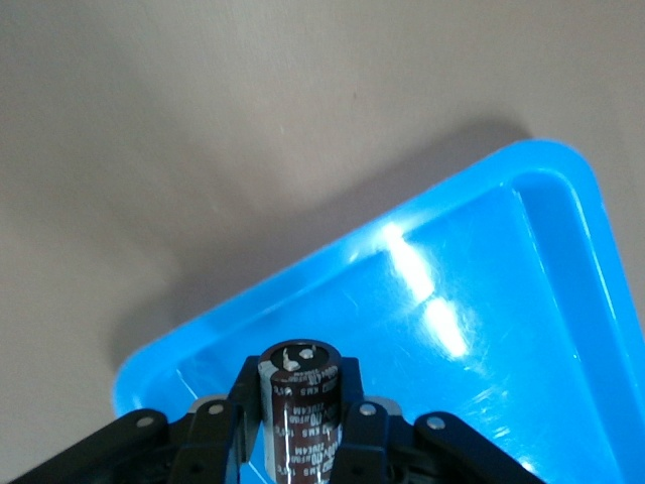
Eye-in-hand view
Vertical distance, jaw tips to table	0.059 m.
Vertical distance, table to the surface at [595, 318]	0.020 m.
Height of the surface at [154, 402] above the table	0.025 m.
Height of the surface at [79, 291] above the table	0.000 m.
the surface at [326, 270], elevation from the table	0.032 m.
